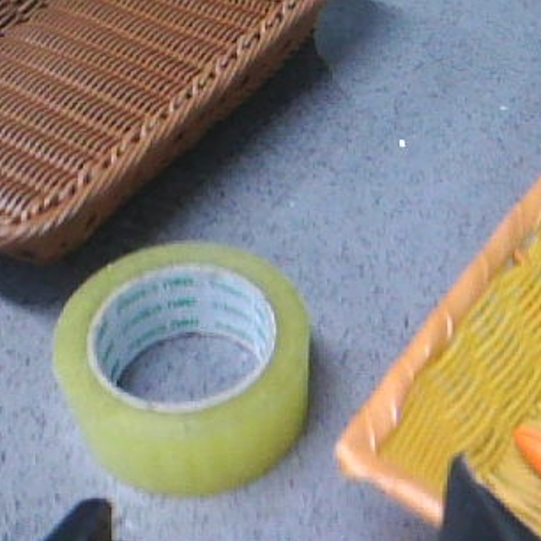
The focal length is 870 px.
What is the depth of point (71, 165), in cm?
50.2
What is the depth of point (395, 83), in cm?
56.6
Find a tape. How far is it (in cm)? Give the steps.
Pixel: (209, 444)
Edge pixels: (55, 368), (308, 368)
Size in the image = 308 - 55 = 253 px
Actual size: about 10.7 cm
Depth = focal length * actual size / size in the image = 870 * 10.7 / 253 = 36.8 cm
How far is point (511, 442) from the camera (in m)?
0.365
